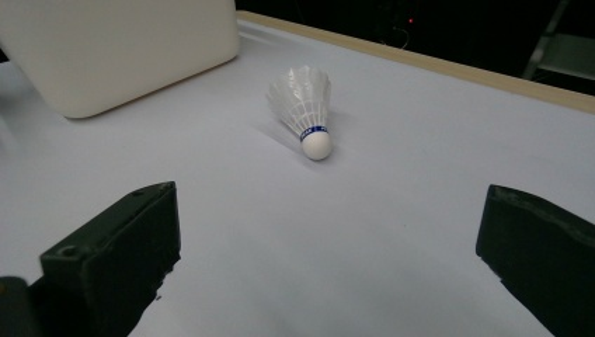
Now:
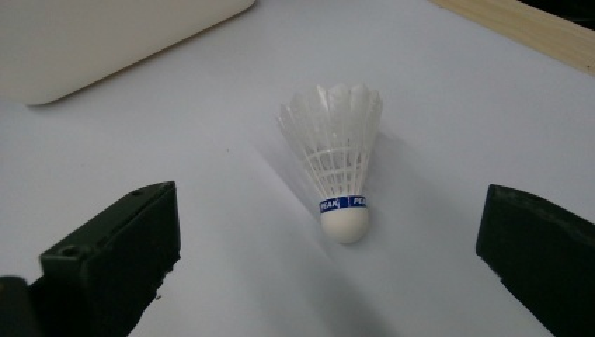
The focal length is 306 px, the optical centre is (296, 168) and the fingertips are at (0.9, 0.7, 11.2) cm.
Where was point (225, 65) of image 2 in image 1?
[220, 89]
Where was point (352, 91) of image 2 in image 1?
[312, 71]
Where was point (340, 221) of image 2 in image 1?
[312, 141]
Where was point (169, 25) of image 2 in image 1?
[181, 64]
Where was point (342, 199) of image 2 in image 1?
[312, 128]
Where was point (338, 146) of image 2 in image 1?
[307, 99]
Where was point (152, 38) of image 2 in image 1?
[169, 72]
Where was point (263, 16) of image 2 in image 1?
[243, 63]
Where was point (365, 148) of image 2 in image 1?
[323, 104]
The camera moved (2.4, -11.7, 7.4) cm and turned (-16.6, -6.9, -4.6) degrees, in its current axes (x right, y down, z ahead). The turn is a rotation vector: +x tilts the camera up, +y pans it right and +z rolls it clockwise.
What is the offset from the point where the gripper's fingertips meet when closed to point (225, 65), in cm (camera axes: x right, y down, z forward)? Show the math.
In image 1: (220, 89)
Lens distortion: small
Without the rotation = (220, 89) rotated by (16.6, 6.9, 4.6) degrees = (262, -19)
Parallax in y = -19 − 65 = -84 px
Pixels from centre = -19 − 168 = -187 px
Depth = (focal length × move down − pixels from centre × move ahead) / parallax = (306 × (-11.7) − (-187) × 7.4) / (-84) = (-3580.2 − (-1383.8)) / (-84) = -2196.4 / (-84) = 26.1 cm
Right of the camera = (x − centre x) × depth / focal length = (225 − 296) × 26.1 / 306 = -6.1 cm
Down from the camera = (y − centre y) × depth / focal length = (65 − 168) × 26.1 / 306 = -8.8 cm
Offset = (right, down, depth) − fingertips = (-6.1, -8.8, 26.1) − (0.9, 0.7, 11.2) = (-7.0, -9.5, 14.9) cm
Is that point where the fingertips would close? no
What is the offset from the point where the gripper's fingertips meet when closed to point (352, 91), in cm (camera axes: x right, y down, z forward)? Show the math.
In image 1: (312, 71)
Lens distortion: small
Without the rotation = (312, 71) rotated by (16.6, 6.9, 4.6) degrees = (368, -39)
Parallax in y = -39 − 91 = -130 px
Pixels from centre = -39 − 168 = -207 px
Depth = (focal length × move down − pixels from centre × move ahead) / parallax = (306 × (-11.7) − (-207) × 7.4) / (-130) = (-3580.2 − (-1531.8)) / (-130) = -2048.4 / (-130) = 15.8 cm
Right of the camera = (x − centre x) × depth / focal length = (352 − 296) × 15.8 / 306 = 2.9 cm
Down from the camera = (y − centre y) × depth / focal length = (91 − 168) × 15.8 / 306 = -4.0 cm
Offset = (right, down, depth) − fingertips = (2.9, -4.0, 15.8) − (0.9, 0.7, 11.2) = (2.0, -4.7, 4.6) cm
Is that point where the fingertips would close? no
